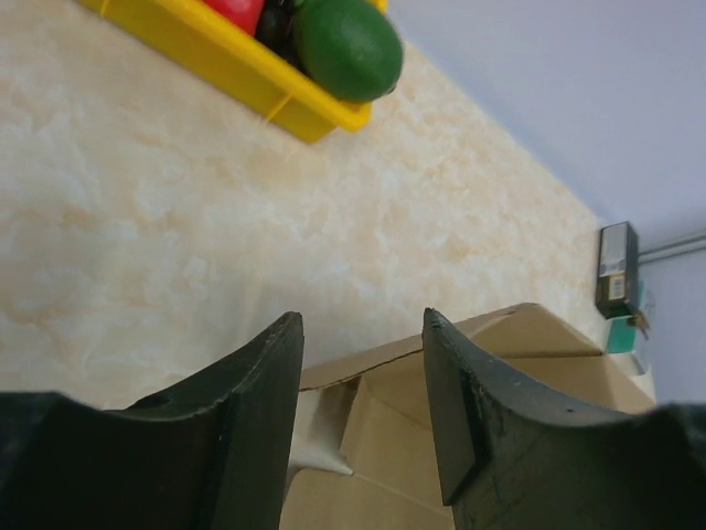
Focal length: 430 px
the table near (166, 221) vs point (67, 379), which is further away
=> That's the table near (166, 221).
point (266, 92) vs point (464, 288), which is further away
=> That's point (464, 288).
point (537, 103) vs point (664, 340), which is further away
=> That's point (664, 340).
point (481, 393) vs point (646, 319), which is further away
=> That's point (646, 319).
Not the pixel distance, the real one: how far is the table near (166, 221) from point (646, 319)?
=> 73.8 centimetres or so.
